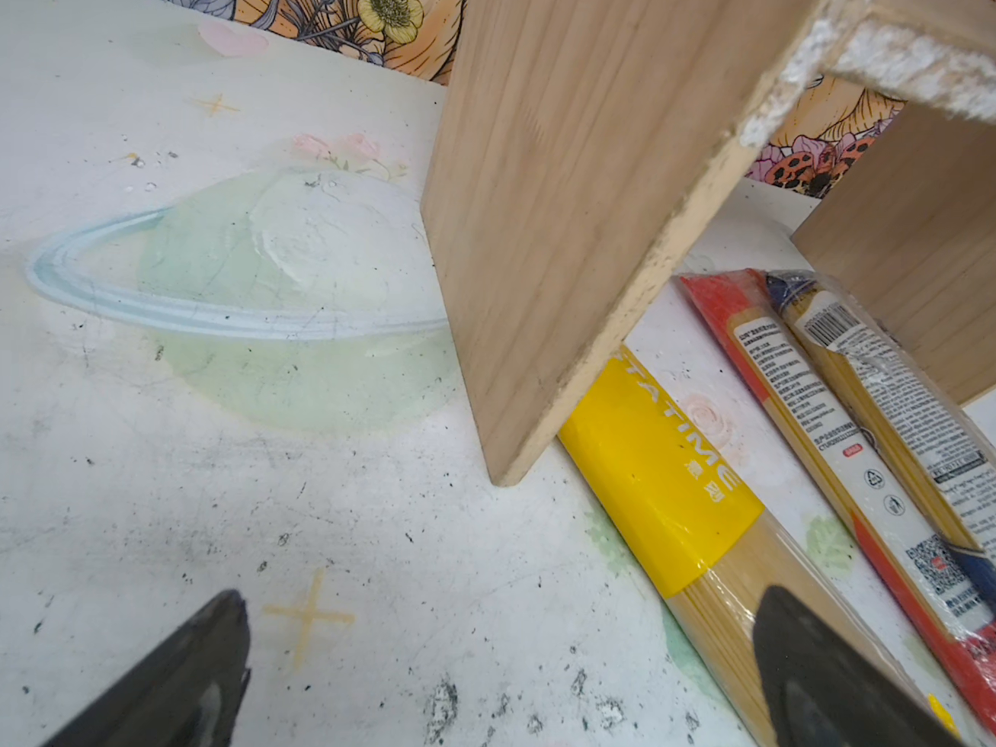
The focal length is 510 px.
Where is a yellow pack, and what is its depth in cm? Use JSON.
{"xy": [677, 499], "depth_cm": 24.3}
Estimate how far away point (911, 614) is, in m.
0.276
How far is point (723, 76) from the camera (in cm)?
12.2
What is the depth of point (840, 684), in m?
0.073
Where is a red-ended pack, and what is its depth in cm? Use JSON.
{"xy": [987, 667], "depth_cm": 25.3}
